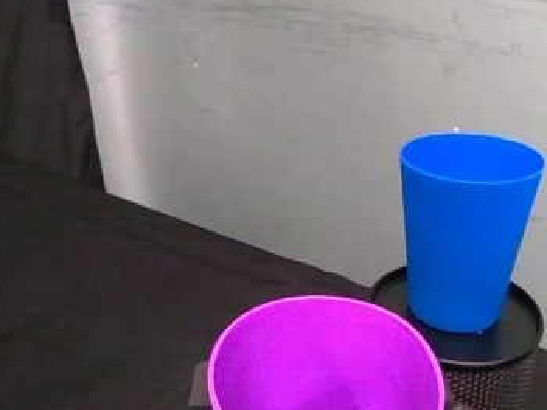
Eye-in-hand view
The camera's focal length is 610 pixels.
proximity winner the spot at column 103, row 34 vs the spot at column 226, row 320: spot at column 226, row 320
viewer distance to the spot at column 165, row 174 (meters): 1.049
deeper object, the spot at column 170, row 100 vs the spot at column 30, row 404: spot at column 170, row 100
